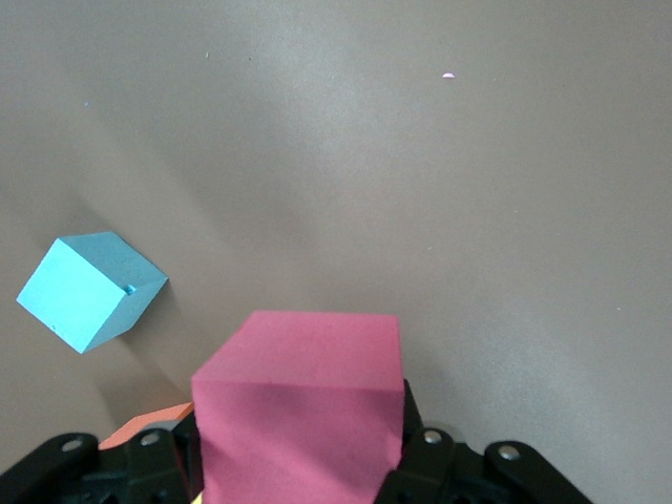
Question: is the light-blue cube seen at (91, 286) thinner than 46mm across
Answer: No

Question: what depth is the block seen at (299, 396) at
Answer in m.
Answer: 0.112m

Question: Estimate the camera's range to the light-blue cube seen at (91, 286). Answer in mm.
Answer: 280mm

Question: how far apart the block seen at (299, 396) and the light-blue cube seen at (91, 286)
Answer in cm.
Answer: 23.3cm

